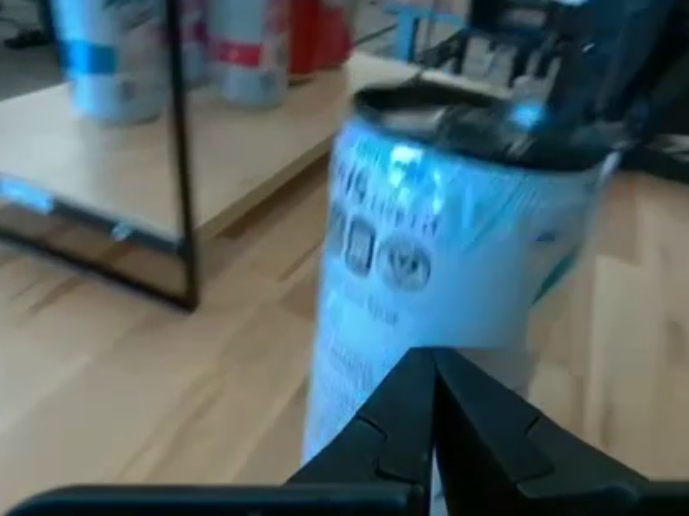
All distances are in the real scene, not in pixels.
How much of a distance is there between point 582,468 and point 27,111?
40.2 centimetres

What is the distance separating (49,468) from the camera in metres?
0.21

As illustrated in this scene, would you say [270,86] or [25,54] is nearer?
[270,86]

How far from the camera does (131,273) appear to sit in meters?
0.31

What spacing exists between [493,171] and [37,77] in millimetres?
3420

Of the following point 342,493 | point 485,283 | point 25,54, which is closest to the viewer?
point 342,493

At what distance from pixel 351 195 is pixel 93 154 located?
266mm

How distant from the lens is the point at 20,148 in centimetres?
32.3

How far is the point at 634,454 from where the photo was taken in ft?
0.78

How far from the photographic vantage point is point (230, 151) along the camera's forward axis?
1.160 feet

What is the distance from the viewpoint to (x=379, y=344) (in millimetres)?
114

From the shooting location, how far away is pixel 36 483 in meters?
0.20

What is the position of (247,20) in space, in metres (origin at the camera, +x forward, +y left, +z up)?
(0.392, 0.067, 0.166)

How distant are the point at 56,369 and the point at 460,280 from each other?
0.21m

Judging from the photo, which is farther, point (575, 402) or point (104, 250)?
point (104, 250)

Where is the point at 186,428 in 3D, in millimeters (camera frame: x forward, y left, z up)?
(229, 65, -71)

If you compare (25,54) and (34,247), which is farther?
(25,54)

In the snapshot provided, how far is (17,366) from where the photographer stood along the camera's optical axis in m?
0.25

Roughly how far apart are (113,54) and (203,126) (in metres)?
0.07

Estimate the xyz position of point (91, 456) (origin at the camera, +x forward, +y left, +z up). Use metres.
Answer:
(0.213, 0.098, -0.077)

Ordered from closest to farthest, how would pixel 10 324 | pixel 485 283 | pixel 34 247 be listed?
1. pixel 485 283
2. pixel 10 324
3. pixel 34 247

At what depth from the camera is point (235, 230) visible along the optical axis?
1.187 feet

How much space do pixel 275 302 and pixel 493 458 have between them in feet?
0.81
